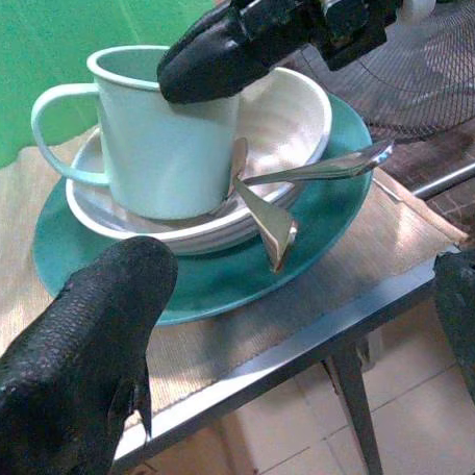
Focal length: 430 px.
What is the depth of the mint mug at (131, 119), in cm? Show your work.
Real size: about 8.9 cm
Endpoints: (63, 84), (228, 171)
Size in pixels = sqrt((228 - 63)^2 + (171 - 84)^2) = 187 px
Depth = focal length * real size / size in pixels = 430 * 8.9 / 187 = 20.5 cm
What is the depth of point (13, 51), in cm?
35.1
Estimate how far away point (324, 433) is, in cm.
76.8
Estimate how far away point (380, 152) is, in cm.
14.4
